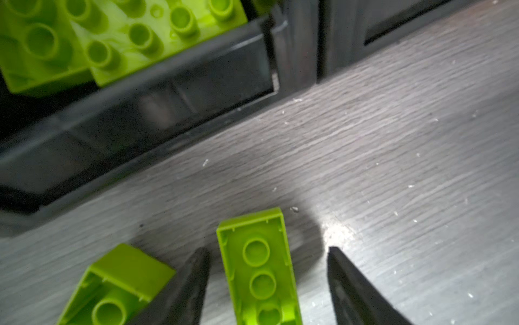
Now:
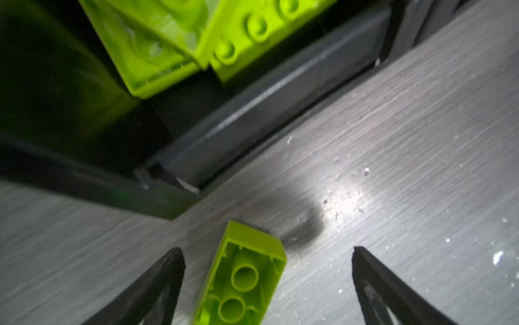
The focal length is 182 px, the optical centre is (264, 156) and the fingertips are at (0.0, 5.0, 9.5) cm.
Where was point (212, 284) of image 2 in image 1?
[66, 317]
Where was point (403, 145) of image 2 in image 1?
[343, 187]
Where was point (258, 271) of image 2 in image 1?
[127, 310]
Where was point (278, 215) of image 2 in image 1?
[184, 245]
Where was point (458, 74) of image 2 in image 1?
[416, 115]
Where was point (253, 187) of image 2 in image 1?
[159, 208]
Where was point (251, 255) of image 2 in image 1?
[119, 290]
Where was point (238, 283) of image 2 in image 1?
[101, 320]
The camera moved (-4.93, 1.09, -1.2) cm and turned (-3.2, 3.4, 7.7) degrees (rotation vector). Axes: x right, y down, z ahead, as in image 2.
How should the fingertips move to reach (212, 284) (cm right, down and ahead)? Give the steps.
Same point in image 1: (66, 317)
Lens distortion: small
Without the rotation = (66, 317) rotated by (3.2, -3.4, -7.7) degrees = (76, 335)
Parallax in x = 76 − 212 = -136 px
Pixels from centre = 76 − 264 = -188 px
Depth = (focal length × move right − pixels from centre × move ahead) / parallax = (182 × (-4.93) − (-188) × (-1.2)) / (-136) = (-897.26 − 225.6) / (-136) = -1122.86 / (-136) = 8.3 cm
Right of the camera ≈ -2.4 cm
Down from the camera ≈ 5.5 cm
From the fingertips = (right, down, depth) − fingertips = (-2.4, 5.5, 8.3) − (0.0, 5.0, 9.5) = (-2.4, 0.5, -1.2) cm
Would the fingertips close on that exact spot? maybe
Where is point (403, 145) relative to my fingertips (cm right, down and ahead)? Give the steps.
Same point in image 1: (343, 187)
Lens distortion: small
Without the rotation = (343, 187) rotated by (3.2, -3.4, -7.7) degrees = (333, 166)
Parallax in x = 333 − 403 = -70 px
Pixels from centre = 333 − 264 = 69 px
Depth = (focal length × move right − pixels from centre × move ahead) / parallax = (182 × (-4.93) − 69 × (-1.2)) / (-70) = (-897.26 − (-82.8)) / (-70) = -814.46 / (-70) = 11.6 cm
Right of the camera = (x − centre x) × depth / focal length = (403 − 264) × 11.6 / 182 = 8.9 cm
Down from the camera = (y − centre y) × depth / focal length = (145 − 156) × 11.6 / 182 = -0.7 cm
From the fingertips = (right, down, depth) − fingertips = (8.9, -0.7, 11.6) − (0.0, 5.0, 9.5) = (8.9, -5.7, 2.1) cm
Would the fingertips close on that exact spot? no
